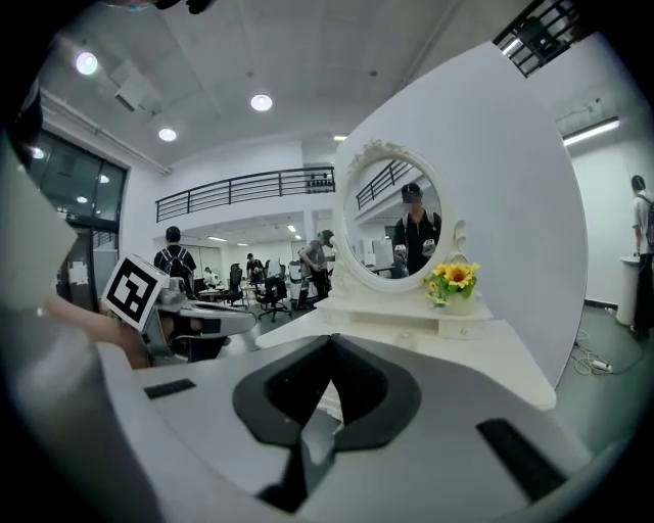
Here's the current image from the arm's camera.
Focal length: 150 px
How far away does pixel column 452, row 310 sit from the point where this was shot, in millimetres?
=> about 416 millimetres
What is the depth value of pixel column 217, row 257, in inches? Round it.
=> about 191 inches
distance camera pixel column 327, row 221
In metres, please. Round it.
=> about 4.36 metres
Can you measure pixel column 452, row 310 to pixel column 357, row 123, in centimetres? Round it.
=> about 584 centimetres
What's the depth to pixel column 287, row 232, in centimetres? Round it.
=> about 517 centimetres
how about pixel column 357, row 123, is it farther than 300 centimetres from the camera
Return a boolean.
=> true
